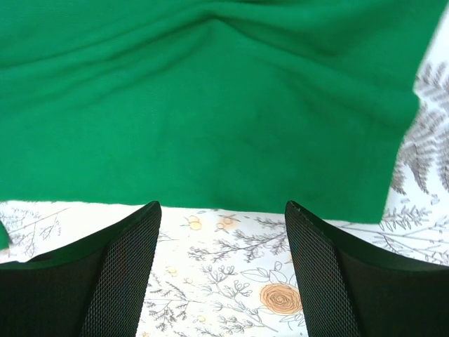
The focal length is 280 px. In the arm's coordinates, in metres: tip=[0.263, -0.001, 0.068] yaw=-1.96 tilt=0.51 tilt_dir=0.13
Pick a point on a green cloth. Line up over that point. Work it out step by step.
Green cloth: at (231, 104)
Spot straight below the gripper: (244, 165)
Offset right in the picture ≈ -0.009 m
Offset up in the picture ≈ 0.043 m
Picture right, in the arm's axes = (cos(yaw), sin(yaw)) = (cos(-1.96), sin(-1.96)) = (-0.379, -0.925)
Picture up, in the arm's axes = (-sin(yaw), cos(yaw)) = (0.925, -0.379)
Move = offset right × picture right + offset up × picture up = -0.009 × (-0.379, -0.925) + 0.043 × (0.925, -0.379) = (0.043, -0.008) m
Goal = tip + move = (0.263, -0.001) + (0.043, -0.008) = (0.306, -0.009) m
Length of the move = √(0.043² + (-0.008)²) = 0.044 m
Lined up to begin with (within 0.02 m)? 0.044 ≥ 0.02, so no
